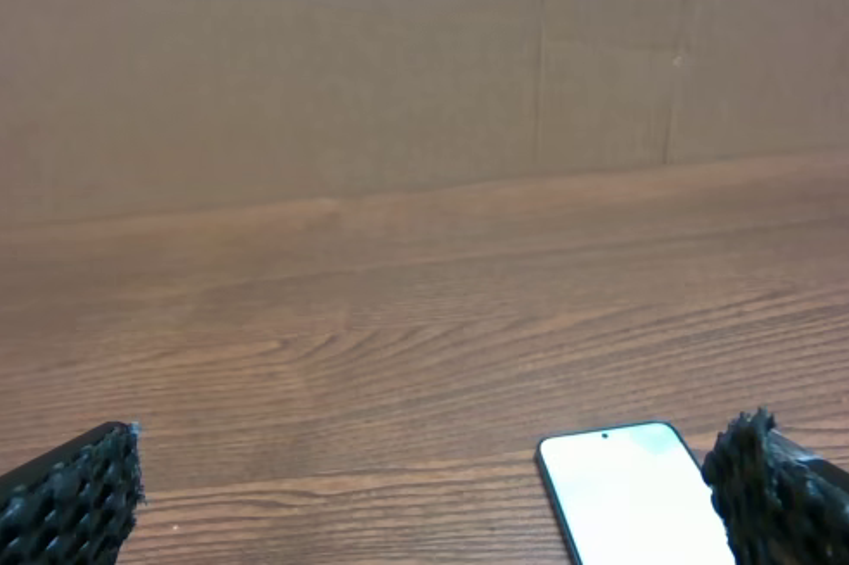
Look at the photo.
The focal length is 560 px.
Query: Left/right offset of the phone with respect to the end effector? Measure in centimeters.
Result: 10.6 cm to the right
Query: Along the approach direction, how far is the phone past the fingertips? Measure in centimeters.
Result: 12.2 cm
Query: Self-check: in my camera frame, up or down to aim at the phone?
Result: down
